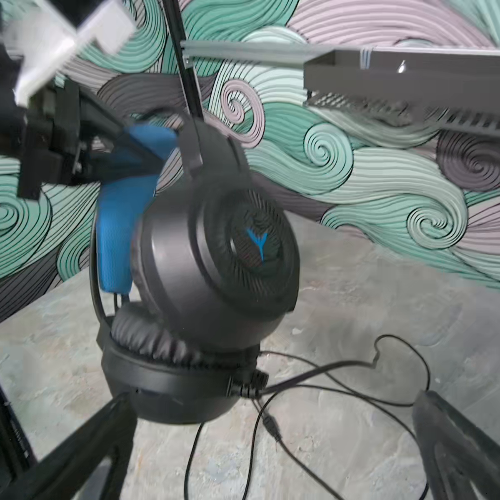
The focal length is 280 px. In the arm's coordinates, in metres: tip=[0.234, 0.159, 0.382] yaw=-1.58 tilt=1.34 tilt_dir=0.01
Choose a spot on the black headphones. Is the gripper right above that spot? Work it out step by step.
Black headphones: at (223, 259)
Where the gripper would land: below the picture
Gap right in the picture ≈ -0.024 m
Gap up in the picture ≈ 0.060 m
Picture right, in the arm's axes = (cos(yaw), sin(yaw)) = (cos(-1.58), sin(-1.58)) = (-0.009, -1.000)
Picture up, in the arm's axes = (-sin(yaw), cos(yaw)) = (1.000, -0.009)
Move = gap right × picture right + gap up × picture up = -0.024 × (-0.009, -1.000) + 0.060 × (1.000, -0.009) = (0.060, 0.023) m
New position = tip + move = (0.234, 0.159) + (0.060, 0.023) = (0.294, 0.182) m
Length of the move = √(0.060² + 0.023²) = 0.064 m
Lined up (within 0.02 m)? 0.064 ≥ 0.02, so no
